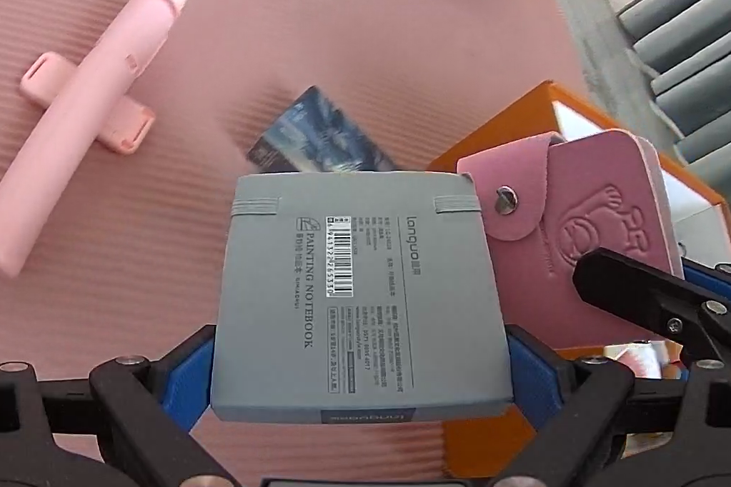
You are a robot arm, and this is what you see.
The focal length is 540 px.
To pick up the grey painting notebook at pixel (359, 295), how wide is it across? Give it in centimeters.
roughly 7.5 centimetres

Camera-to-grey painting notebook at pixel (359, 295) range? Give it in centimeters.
14.0 centimetres or so.

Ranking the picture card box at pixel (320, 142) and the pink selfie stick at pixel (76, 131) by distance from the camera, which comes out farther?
The more distant is the picture card box.

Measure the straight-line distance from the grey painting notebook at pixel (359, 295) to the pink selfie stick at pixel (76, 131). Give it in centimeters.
My estimate is 15.4 centimetres.

